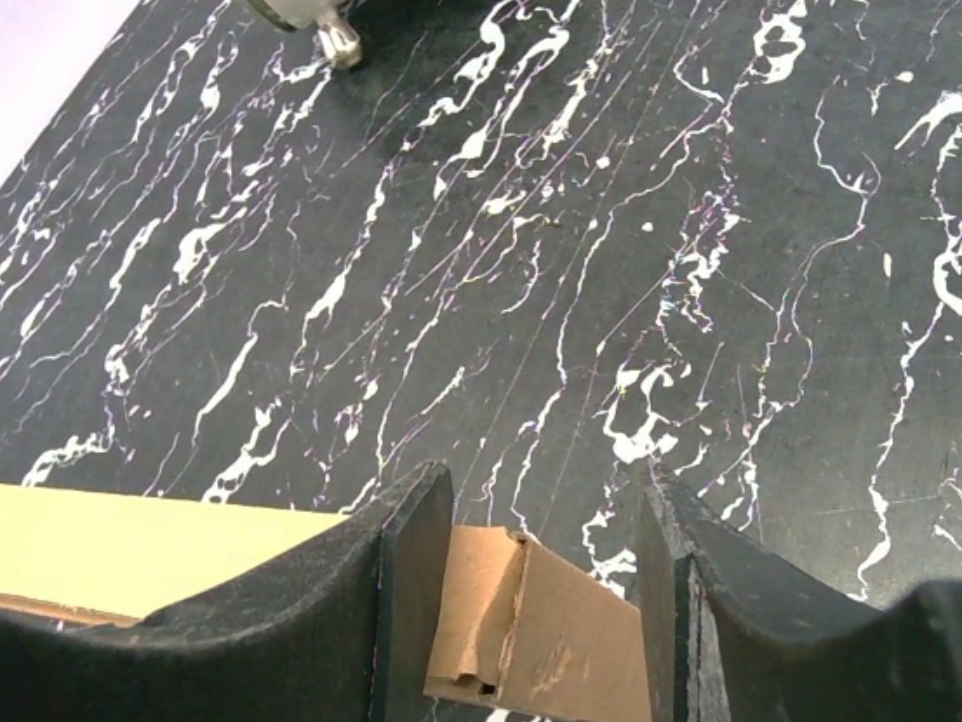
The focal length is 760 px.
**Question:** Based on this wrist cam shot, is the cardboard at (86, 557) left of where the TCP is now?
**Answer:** yes

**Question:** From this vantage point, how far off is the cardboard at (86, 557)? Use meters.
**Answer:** The z-distance from the camera to the cardboard at (86, 557) is 0.171m.

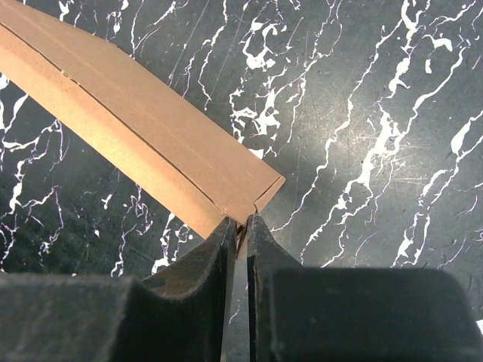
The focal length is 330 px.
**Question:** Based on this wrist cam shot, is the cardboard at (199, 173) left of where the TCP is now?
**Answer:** yes

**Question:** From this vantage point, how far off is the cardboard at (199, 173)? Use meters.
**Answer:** The z-distance from the camera to the cardboard at (199, 173) is 0.172m.

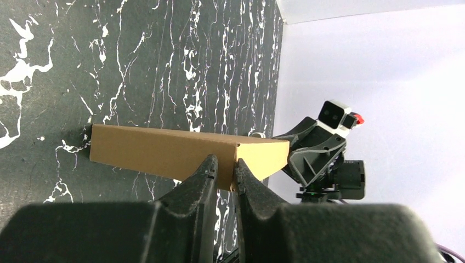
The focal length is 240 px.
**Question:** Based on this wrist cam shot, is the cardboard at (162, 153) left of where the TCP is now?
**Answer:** yes

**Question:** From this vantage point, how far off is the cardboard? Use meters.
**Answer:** The z-distance from the camera to the cardboard is 0.168m.

